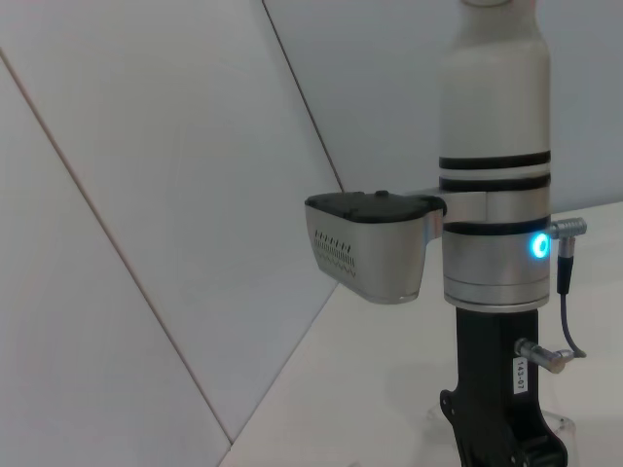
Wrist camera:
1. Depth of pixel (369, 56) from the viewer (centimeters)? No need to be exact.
The camera is 72 centimetres from pixel (369, 56).
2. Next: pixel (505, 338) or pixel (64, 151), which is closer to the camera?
Pixel (505, 338) is nearer the lens.
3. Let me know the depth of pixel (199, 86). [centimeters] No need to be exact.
61 centimetres, roughly.
